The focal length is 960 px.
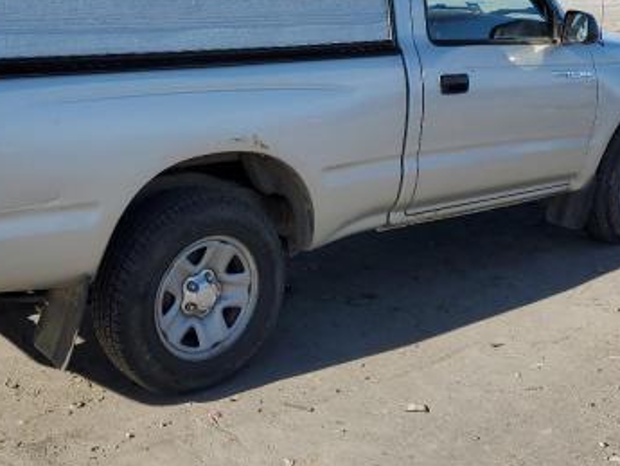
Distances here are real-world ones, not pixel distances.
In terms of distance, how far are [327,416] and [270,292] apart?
566 millimetres

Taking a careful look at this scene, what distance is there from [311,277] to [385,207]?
90 centimetres

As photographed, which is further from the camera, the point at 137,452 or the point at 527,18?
the point at 527,18

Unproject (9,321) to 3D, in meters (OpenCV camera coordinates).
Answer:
(-1.40, 0.41, 4.42)

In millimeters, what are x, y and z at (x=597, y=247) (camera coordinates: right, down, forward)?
(1732, 79, 5980)

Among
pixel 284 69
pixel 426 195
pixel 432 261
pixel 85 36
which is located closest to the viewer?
pixel 85 36

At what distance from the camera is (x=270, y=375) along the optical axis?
408cm

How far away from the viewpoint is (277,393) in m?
3.92

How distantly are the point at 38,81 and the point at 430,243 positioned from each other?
330 centimetres

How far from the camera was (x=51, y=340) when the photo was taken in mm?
3592

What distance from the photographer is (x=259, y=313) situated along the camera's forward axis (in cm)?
398

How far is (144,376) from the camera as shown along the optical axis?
12.1 feet

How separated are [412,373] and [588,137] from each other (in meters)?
2.04

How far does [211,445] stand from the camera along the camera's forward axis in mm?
3506

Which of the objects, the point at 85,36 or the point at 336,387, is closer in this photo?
the point at 85,36

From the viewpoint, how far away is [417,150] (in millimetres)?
4485

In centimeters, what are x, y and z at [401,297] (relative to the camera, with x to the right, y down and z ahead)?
(47, 33, 503)

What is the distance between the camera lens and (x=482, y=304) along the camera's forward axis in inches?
196

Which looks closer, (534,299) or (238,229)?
(238,229)

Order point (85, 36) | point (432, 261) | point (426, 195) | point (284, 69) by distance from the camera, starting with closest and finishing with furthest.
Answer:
point (85, 36) → point (284, 69) → point (426, 195) → point (432, 261)

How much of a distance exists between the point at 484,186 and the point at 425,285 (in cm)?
65

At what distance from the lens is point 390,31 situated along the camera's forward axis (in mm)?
4349

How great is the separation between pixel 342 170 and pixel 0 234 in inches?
62.2
